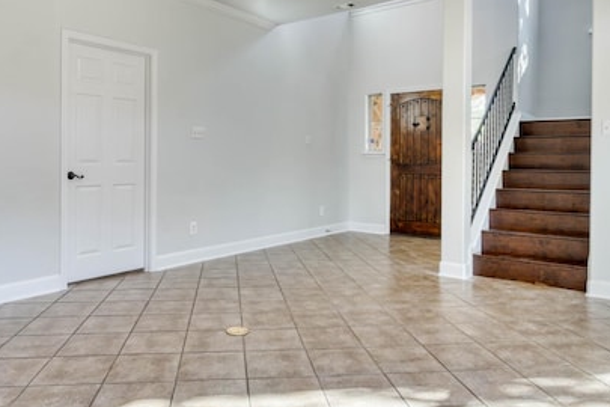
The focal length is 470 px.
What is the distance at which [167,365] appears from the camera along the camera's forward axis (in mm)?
2463

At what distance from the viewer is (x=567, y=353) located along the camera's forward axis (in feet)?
8.93

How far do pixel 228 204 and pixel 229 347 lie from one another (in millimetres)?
2590

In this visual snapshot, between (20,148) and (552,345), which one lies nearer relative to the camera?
(552,345)

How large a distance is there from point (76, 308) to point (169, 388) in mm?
1504

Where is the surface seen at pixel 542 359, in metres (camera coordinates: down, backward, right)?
(0.81, -2.64, 1.24)

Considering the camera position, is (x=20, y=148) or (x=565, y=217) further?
(x=565, y=217)

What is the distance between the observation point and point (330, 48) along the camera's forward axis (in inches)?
259

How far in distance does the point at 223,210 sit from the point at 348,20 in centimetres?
365

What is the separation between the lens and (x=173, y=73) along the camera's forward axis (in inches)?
175

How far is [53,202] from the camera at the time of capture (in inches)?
142

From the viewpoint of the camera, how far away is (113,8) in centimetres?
388

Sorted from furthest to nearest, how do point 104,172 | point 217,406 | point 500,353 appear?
point 104,172 > point 500,353 > point 217,406

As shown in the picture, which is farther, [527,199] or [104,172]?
[527,199]

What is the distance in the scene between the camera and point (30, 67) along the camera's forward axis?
3362mm

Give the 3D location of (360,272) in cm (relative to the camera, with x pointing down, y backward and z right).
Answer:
(64, -459, 52)

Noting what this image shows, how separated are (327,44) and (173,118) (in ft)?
9.61

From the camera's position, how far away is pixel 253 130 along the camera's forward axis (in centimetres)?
541

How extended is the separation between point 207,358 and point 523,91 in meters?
5.26

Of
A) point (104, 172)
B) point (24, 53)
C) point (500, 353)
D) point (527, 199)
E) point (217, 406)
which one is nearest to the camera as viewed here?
point (217, 406)

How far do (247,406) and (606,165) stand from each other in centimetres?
329

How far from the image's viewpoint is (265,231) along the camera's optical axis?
5.68 meters

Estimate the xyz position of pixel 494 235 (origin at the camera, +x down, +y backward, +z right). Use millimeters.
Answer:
(290, -4592, 1772)
